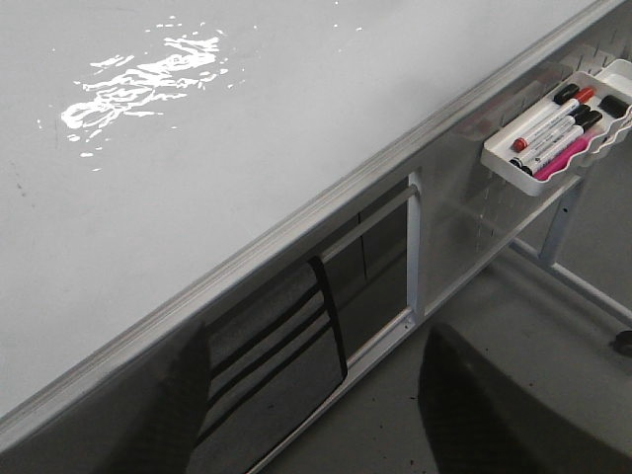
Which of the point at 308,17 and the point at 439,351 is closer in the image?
the point at 439,351

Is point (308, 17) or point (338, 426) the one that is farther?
point (338, 426)

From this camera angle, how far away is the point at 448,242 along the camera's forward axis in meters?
0.660

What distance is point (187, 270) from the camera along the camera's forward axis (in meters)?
0.326

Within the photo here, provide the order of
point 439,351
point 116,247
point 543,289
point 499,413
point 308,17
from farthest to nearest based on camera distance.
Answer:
point 543,289, point 308,17, point 116,247, point 439,351, point 499,413

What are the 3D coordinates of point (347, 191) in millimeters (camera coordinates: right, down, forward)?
(24, -20, 376)

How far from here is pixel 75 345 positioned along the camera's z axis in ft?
0.985

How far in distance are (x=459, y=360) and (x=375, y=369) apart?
1078 mm

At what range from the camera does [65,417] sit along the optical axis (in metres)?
0.296

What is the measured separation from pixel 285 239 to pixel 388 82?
0.148m

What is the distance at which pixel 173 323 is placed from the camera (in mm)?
323

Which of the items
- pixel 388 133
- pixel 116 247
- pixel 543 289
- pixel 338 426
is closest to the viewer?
pixel 116 247

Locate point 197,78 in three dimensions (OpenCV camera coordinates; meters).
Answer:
(-0.077, -0.090, 0.315)

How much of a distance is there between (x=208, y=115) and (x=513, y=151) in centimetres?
39.5

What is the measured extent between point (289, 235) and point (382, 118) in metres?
0.120

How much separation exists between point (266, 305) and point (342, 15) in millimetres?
253

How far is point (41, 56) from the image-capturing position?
0.276 m

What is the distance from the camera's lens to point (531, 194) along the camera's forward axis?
546 millimetres

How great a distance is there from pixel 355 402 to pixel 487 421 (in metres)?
1.063

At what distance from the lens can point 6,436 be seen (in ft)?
0.926

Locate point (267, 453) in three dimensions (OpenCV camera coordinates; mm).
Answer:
(-63, 299, 622)

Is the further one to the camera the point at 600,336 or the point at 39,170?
the point at 600,336

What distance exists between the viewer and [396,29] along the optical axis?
1.243 feet
